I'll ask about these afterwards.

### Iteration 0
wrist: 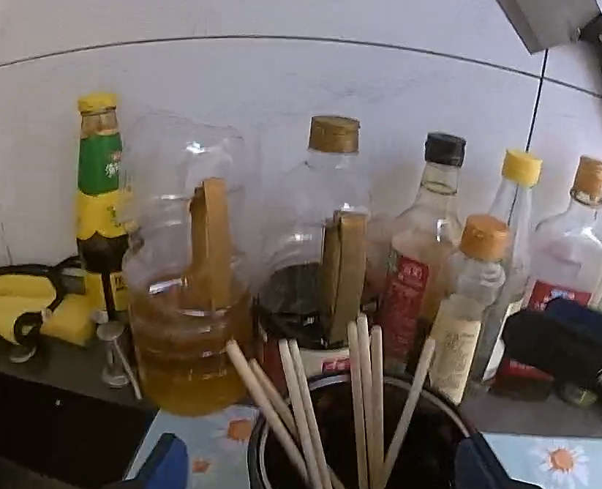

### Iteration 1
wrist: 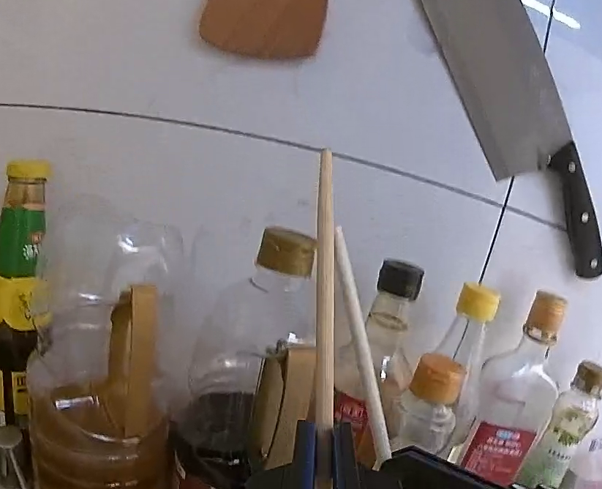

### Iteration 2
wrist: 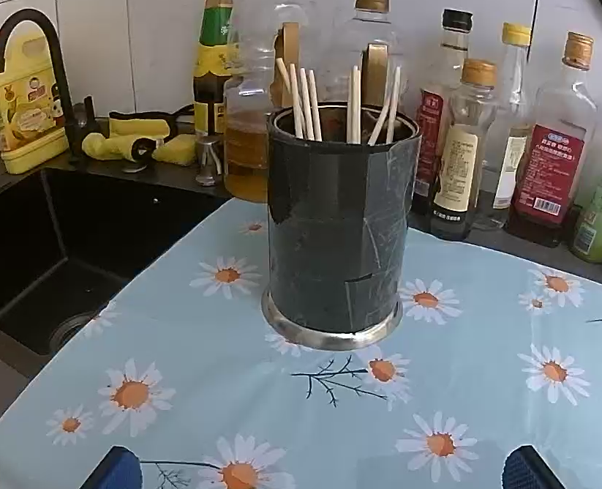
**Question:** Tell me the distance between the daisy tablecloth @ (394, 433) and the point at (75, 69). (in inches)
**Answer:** About 33.1 inches.

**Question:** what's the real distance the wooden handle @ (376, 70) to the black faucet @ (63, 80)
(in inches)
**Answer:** About 19.8 inches.

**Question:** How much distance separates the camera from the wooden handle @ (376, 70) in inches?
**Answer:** About 16.7 inches.

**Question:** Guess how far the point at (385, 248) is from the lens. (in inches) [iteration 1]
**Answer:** About 14.5 inches.

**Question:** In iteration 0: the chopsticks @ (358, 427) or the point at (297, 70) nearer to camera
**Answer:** The chopsticks @ (358, 427).

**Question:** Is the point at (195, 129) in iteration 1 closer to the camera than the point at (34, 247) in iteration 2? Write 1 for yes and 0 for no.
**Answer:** 1

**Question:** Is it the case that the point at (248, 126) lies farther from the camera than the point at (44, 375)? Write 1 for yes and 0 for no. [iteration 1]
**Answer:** 1

